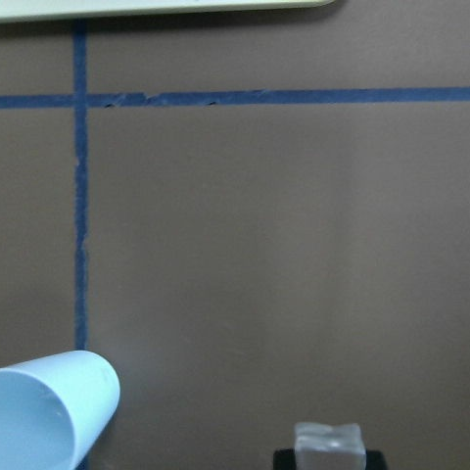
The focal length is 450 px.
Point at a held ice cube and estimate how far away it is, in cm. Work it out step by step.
Location: (328, 446)
Edge pixels: (294, 446), (364, 446)
Span in the image = 364 - 294 = 70 px
True span ≈ 2.5 cm
Depth = focal length * true span / span in the image = 450 * 2.5 / 70 = 16.1 cm
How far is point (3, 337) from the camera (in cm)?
33.2
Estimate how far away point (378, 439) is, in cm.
32.1
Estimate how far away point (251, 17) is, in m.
0.324
